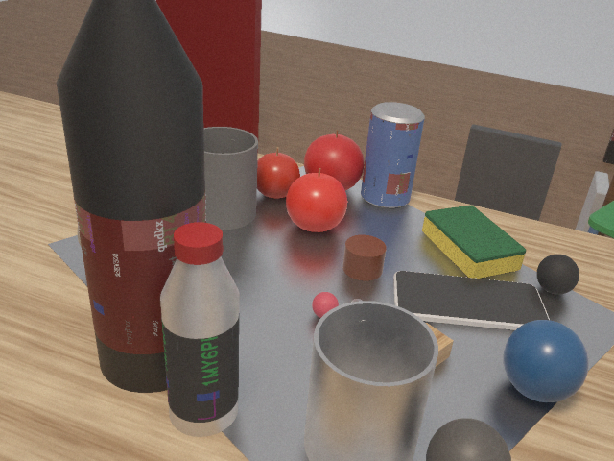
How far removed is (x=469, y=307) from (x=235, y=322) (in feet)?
0.88

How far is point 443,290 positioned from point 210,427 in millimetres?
276

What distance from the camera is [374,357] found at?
0.44m

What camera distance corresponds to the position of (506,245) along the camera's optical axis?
637 mm

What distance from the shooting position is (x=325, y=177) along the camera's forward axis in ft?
2.19

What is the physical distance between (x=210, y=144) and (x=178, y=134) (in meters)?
0.34

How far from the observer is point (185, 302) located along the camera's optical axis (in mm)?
376

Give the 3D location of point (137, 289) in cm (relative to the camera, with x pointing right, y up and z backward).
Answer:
(-11.7, -4.1, -41.5)

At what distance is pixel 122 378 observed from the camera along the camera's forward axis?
462mm

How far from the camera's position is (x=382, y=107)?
718 mm

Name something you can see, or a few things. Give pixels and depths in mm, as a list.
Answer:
- cap (364,257): 597 mm
- mug (362,405): 360 mm
- can (391,155): 709 mm
- sponge (473,241): 640 mm

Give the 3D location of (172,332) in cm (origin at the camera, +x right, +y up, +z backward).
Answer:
(-8.7, -6.6, -38.9)

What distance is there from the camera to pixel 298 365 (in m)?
0.50

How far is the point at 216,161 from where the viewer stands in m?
0.64

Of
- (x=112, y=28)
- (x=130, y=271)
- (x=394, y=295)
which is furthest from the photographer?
(x=394, y=295)

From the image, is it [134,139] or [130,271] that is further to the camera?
[130,271]

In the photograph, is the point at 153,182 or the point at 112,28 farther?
the point at 153,182

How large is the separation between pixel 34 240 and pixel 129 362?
26.0 centimetres
